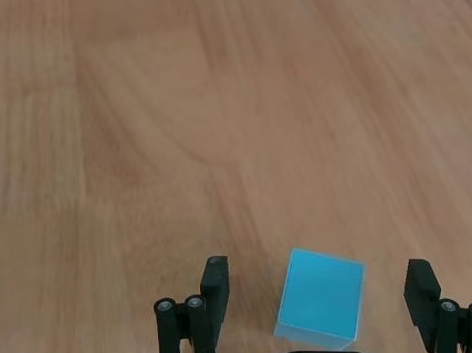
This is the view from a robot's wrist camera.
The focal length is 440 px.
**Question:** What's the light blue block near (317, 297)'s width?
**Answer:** approx. 1.2 inches

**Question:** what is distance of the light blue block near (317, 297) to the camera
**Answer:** approx. 6.6 inches

